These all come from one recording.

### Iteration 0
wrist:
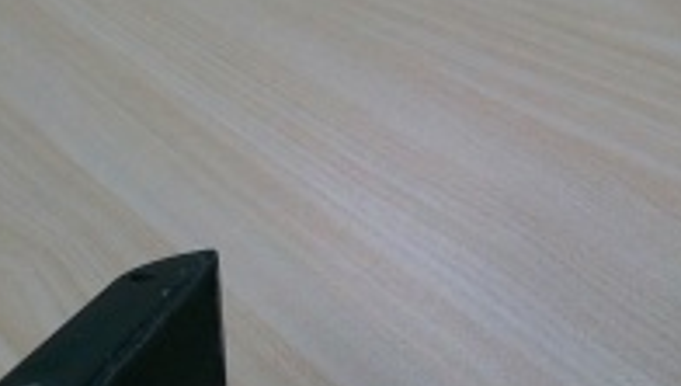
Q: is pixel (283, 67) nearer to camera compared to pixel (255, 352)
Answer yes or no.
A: no
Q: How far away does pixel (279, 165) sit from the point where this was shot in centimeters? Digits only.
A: 19

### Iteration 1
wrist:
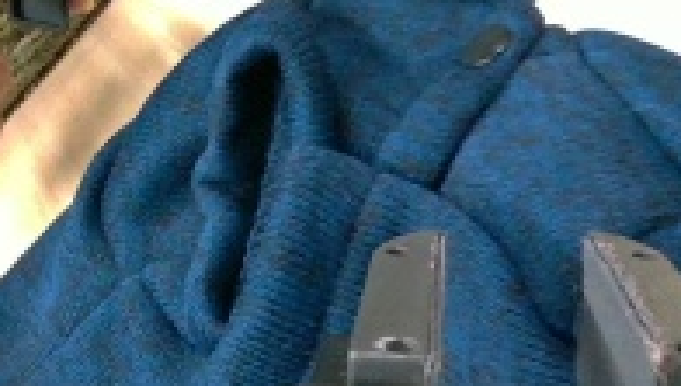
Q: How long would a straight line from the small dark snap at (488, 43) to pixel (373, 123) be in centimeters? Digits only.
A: 3
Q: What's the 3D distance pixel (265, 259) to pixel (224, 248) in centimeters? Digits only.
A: 3
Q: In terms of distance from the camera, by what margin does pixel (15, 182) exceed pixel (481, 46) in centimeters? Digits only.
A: 14
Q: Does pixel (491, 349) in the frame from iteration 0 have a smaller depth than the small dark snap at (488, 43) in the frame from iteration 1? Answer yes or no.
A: yes
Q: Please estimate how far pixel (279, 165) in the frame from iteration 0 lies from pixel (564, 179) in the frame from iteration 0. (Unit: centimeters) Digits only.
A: 7
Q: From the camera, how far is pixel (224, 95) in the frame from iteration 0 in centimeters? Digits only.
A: 21
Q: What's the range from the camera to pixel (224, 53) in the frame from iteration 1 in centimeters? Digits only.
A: 19
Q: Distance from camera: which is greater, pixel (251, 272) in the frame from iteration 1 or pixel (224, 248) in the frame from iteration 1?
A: pixel (224, 248) in the frame from iteration 1
